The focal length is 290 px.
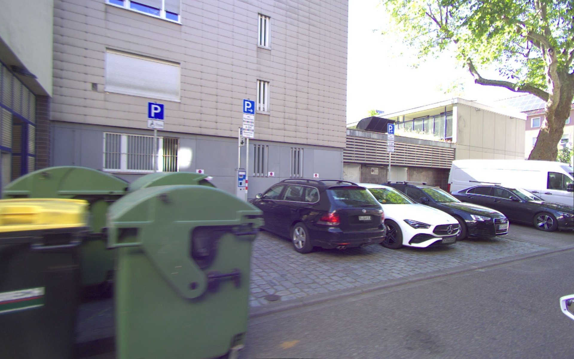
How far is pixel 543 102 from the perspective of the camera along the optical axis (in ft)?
51.6

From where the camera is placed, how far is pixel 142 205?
1.85 meters

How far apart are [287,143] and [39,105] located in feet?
29.3

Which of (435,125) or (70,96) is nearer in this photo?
(70,96)

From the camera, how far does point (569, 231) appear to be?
10.00 meters

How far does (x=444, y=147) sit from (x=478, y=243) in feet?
46.4

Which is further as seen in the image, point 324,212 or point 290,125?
point 290,125

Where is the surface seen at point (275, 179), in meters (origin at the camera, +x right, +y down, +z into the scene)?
(-0.64, -0.11, 13.43)

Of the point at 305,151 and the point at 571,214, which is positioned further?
the point at 305,151

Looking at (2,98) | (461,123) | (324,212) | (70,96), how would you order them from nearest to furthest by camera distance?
(324,212), (2,98), (70,96), (461,123)

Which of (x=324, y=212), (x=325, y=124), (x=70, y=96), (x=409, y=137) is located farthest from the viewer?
(x=409, y=137)

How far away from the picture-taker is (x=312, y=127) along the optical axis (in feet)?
46.9

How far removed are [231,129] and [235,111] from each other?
77 centimetres

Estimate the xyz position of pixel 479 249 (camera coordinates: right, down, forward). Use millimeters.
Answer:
(4521, 1539, 6995)

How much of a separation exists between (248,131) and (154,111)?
8.89 feet

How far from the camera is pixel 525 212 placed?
10.7 meters

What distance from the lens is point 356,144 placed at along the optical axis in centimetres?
1601

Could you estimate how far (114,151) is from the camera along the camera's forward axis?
33.8ft

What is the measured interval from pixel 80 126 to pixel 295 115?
8327 mm

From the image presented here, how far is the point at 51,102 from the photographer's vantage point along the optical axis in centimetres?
926

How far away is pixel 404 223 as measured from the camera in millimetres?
6526

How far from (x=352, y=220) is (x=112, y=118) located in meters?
8.94

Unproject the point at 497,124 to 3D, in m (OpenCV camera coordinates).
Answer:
(16.41, -4.33, 23.21)
